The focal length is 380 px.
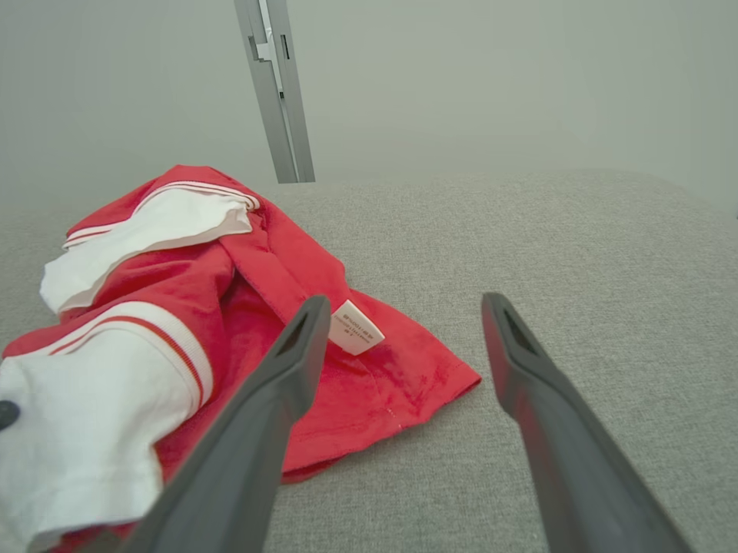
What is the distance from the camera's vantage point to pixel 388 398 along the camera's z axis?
19.6cm

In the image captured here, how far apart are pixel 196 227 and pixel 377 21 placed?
1.787 feet

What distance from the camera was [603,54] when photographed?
0.62m

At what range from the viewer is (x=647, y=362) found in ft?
0.68

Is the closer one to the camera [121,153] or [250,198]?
[250,198]

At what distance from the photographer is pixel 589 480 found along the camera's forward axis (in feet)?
0.19

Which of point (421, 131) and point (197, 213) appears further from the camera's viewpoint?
point (421, 131)

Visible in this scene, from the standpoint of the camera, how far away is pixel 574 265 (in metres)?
0.28

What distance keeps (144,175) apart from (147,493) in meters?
0.79

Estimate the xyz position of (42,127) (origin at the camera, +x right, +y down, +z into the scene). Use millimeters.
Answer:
(-609, -279, 718)

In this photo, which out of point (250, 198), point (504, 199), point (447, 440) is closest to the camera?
point (447, 440)

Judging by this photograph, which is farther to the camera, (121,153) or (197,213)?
(121,153)

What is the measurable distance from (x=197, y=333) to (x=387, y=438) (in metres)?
0.10

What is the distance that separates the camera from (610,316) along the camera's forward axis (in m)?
0.24

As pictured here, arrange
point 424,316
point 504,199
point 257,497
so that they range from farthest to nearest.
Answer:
1. point 504,199
2. point 424,316
3. point 257,497

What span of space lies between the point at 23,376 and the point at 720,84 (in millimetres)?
1002

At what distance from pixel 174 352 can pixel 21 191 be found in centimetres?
90.7

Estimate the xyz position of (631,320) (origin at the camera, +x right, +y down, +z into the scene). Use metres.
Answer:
(0.168, 0.028, 0.233)

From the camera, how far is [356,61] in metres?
0.65

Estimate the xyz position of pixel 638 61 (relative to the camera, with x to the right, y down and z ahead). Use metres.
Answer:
(0.472, -0.377, 0.625)

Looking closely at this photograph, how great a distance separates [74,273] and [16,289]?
131 mm

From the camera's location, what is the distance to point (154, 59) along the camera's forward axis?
0.65 m

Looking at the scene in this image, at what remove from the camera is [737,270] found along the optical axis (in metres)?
0.27
